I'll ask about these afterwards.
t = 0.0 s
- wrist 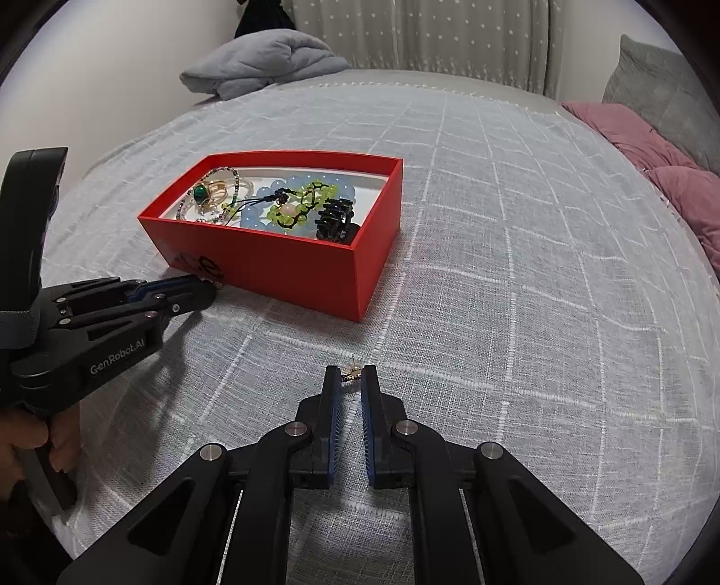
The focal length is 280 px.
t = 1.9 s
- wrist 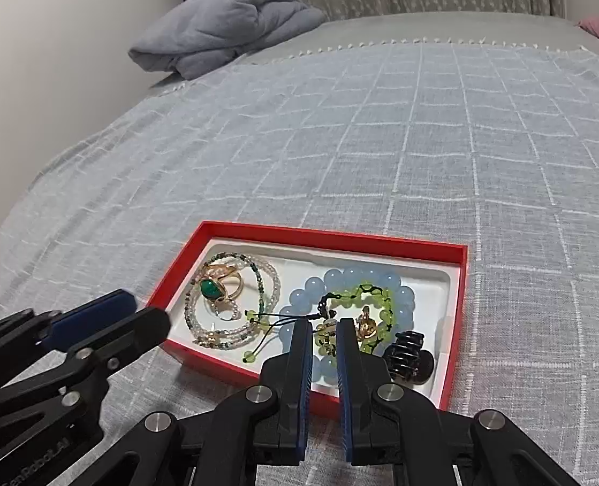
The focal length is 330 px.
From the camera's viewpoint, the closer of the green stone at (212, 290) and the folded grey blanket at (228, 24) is the green stone.
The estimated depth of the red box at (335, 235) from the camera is 188 mm.
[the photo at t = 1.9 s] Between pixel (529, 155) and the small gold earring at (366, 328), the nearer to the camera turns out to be the small gold earring at (366, 328).
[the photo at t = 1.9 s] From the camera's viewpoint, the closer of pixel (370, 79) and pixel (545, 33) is pixel (370, 79).
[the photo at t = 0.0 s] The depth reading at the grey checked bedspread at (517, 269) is 165 mm.
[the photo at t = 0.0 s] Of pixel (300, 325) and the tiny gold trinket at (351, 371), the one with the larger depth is pixel (300, 325).
